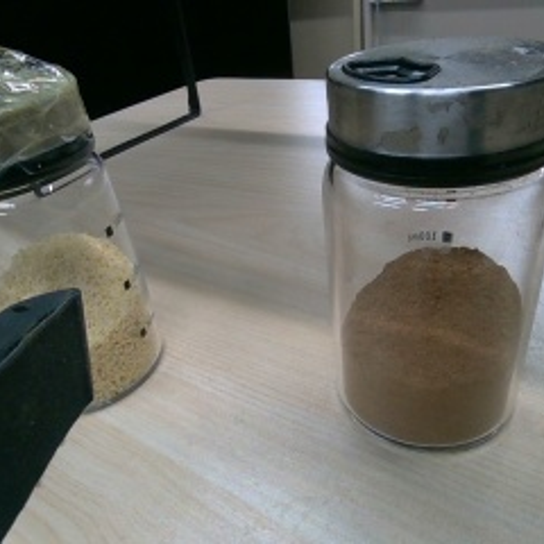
If you swept your gaze across the photo from one side edge to the other, which edge, right or left, should you start from to reach the brown stuff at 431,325 as early as possible?
=> right
If a divider is placed between the foil-wrapped lid at 5,112 and the brown stuff, on which side of it in the image does the brown stuff end up, right or left?
=> right
Suppose the metal shaker lid at 447,105 is to be moved into the foil-wrapped lid at 5,112's column of the photo. Is the needed shift toward the left?
=> yes
